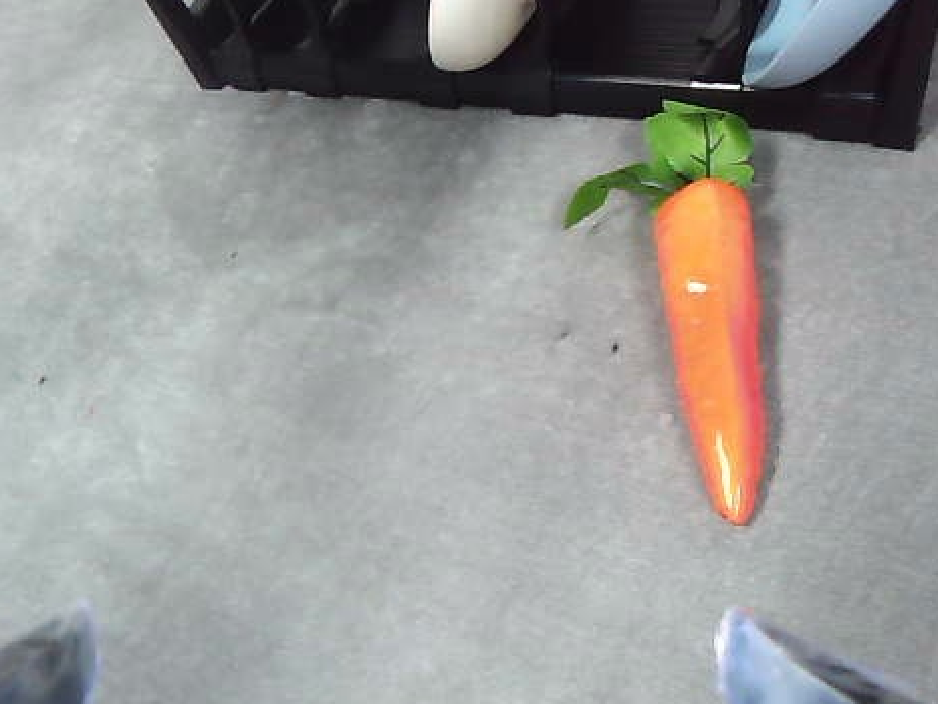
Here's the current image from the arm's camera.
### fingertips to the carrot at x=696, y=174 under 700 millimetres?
Yes.

